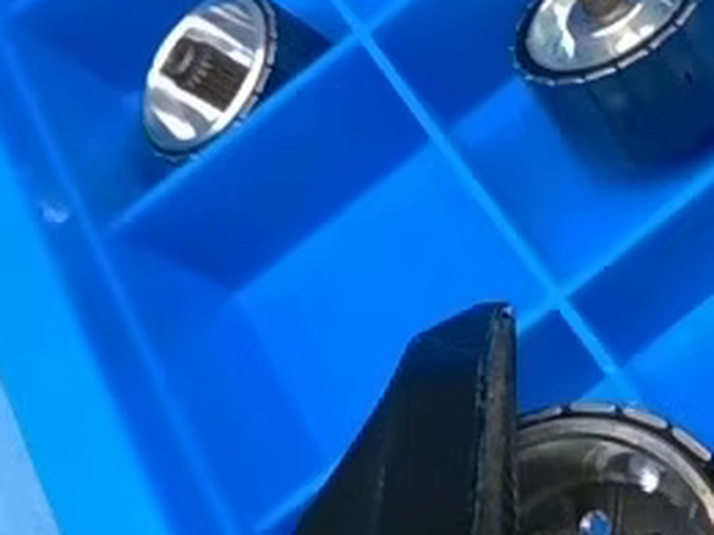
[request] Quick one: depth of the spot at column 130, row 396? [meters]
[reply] 0.141
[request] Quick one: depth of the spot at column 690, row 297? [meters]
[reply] 0.161
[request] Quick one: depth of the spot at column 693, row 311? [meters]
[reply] 0.170
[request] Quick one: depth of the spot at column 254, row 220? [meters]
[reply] 0.189
